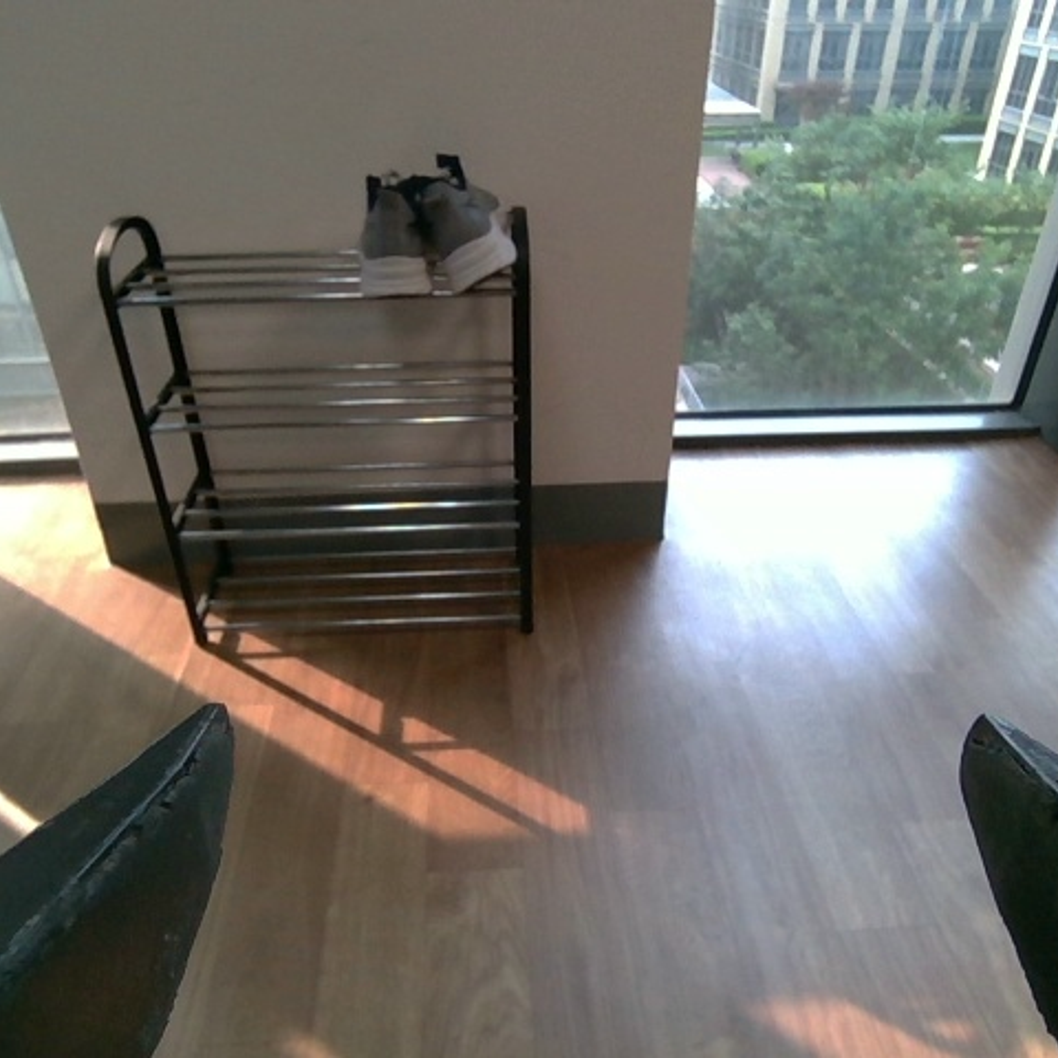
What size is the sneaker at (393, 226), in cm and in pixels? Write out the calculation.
True span ≈ 11.1 cm
Opposite edges: (391, 185), (397, 295)
Span in the image = √((397 − 391)² + (295 − 185)²) = 110 px
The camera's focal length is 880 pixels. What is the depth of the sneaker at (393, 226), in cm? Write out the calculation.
Distance from the camera = focal length × true span / span in the image = 880 × 11.1 / 110 = 88.8 cm
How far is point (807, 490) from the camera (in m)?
1.53
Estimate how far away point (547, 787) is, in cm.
97.4
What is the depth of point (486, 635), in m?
1.18
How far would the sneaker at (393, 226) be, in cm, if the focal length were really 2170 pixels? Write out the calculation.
Distance from the camera = focal length × true span / span in the image = 2170 × 11.1 / 110 = 219.0 cm
